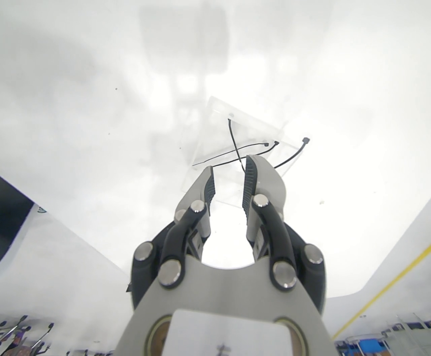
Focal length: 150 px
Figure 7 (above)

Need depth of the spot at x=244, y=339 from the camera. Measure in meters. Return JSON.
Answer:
{"value_m": 0.042}
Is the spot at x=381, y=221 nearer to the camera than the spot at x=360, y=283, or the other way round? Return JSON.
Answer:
{"value": "spot at x=381, y=221"}
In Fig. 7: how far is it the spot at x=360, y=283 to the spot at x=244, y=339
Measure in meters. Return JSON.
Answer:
{"value_m": 0.577}
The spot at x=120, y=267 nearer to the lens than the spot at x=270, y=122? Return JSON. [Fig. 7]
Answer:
{"value": false}
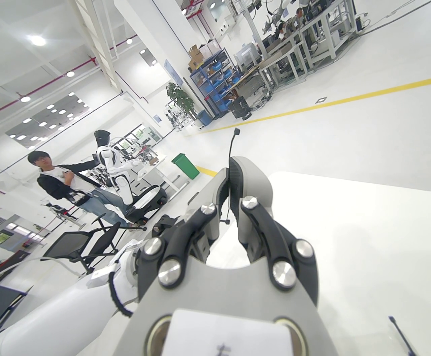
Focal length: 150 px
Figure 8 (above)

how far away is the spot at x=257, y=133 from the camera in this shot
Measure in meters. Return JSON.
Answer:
{"value_m": 2.601}
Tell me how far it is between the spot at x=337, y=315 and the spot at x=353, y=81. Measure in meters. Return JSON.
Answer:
{"value_m": 2.689}
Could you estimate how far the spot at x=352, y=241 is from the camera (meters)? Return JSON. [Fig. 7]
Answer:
{"value_m": 0.301}
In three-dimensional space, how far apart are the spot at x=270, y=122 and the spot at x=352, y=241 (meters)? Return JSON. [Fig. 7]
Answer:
{"value_m": 0.314}
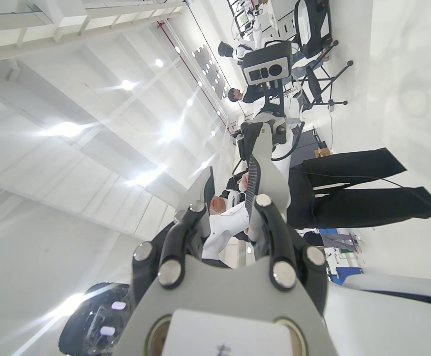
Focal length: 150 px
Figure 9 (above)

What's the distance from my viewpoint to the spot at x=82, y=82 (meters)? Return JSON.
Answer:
{"value_m": 3.931}
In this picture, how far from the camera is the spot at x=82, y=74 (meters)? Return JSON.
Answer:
{"value_m": 3.953}
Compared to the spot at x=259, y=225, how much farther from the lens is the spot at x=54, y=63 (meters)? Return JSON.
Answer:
{"value_m": 3.487}
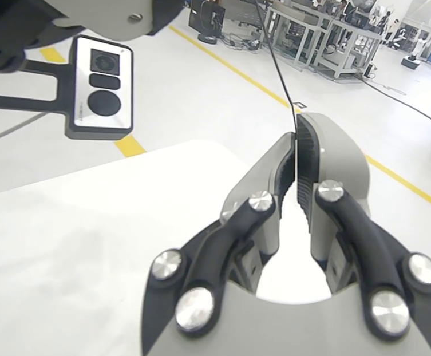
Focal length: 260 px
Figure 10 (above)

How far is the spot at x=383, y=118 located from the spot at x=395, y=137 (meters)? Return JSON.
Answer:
{"value_m": 0.480}
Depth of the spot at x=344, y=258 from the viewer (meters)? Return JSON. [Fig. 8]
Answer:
{"value_m": 0.272}
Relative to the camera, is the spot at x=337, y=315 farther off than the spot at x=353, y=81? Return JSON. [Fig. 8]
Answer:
{"value": false}
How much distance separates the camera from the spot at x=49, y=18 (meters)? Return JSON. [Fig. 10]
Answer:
{"value_m": 0.100}
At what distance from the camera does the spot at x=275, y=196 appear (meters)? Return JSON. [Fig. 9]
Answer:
{"value_m": 0.090}
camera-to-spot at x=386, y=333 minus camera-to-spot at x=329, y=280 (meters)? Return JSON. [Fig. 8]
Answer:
{"value_m": -0.071}
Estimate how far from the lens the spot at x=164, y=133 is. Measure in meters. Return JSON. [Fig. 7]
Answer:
{"value_m": 0.169}
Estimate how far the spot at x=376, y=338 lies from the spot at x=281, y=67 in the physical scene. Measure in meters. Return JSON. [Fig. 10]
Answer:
{"value_m": 3.644}
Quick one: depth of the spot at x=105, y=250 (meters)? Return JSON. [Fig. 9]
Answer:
{"value_m": 3.936}
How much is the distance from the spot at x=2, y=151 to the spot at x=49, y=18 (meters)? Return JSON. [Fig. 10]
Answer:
{"value_m": 1.531}
